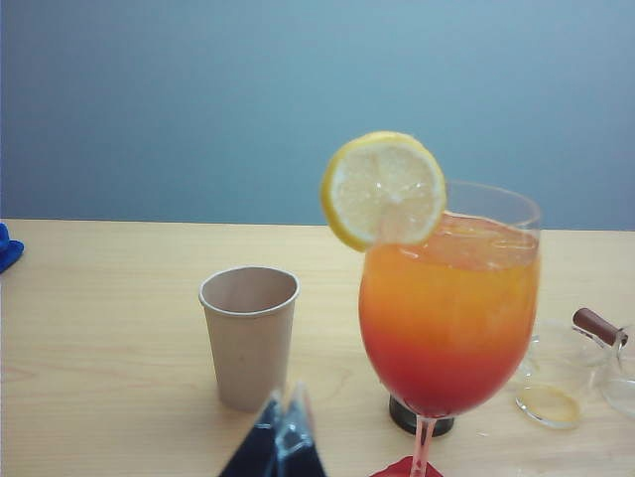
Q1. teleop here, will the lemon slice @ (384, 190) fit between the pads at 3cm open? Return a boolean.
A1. False

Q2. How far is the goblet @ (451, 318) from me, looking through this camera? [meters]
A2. Close to 0.172m.

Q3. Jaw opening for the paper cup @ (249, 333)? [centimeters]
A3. Probably around 6.4cm.

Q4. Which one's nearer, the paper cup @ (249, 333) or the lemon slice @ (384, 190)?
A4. The lemon slice.

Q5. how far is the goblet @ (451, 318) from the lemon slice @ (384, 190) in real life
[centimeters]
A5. It's about 5.7cm.

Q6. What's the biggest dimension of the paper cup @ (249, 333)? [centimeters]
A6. Probably 11.1cm.

